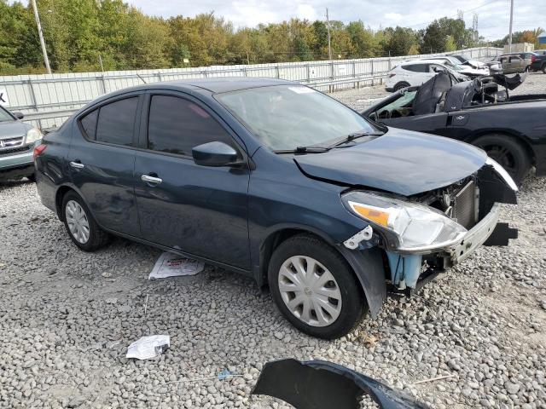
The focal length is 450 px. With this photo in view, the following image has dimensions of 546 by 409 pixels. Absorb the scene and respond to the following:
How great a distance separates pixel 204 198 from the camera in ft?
11.1

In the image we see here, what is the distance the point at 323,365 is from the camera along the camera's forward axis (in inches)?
86.8

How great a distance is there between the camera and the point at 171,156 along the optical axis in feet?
12.0

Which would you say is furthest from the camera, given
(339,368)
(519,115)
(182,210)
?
(519,115)

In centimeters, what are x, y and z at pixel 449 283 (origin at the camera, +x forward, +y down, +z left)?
(370, 64, -144)

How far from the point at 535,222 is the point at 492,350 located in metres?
2.69

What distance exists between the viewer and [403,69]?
21.4 m

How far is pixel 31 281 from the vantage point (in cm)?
437

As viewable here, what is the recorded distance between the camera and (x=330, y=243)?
2.75 meters

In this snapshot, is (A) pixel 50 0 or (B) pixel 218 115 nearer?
(B) pixel 218 115

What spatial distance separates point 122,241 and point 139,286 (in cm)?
117

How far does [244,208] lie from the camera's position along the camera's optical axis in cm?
317

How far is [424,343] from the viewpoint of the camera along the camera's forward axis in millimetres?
2965

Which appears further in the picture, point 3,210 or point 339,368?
point 3,210

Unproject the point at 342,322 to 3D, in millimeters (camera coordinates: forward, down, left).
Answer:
(2887, 752, -442)

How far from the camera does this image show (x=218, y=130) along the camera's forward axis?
3375 millimetres

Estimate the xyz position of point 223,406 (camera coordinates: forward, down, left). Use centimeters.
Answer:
(256, 114, 28)

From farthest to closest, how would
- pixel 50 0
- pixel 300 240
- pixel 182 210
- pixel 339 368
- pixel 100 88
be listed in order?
pixel 50 0, pixel 100 88, pixel 182 210, pixel 300 240, pixel 339 368

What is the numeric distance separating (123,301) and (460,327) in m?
2.65

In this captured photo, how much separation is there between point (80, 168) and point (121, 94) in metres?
0.85

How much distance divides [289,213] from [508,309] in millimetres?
1796

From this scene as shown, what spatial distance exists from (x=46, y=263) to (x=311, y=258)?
3236 mm

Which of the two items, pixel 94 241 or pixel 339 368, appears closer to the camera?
pixel 339 368
